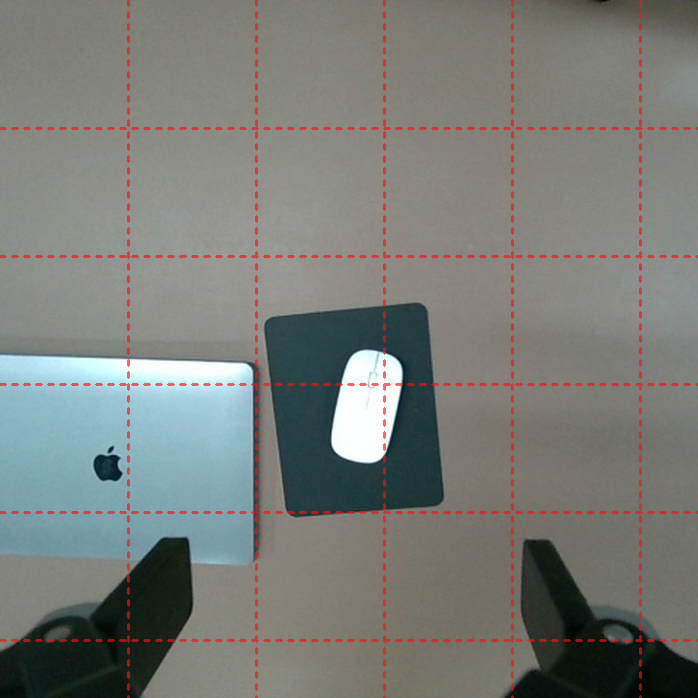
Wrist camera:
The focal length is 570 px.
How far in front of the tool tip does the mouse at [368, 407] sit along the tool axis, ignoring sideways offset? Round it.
roughly 38 centimeters
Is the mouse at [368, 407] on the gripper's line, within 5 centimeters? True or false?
true
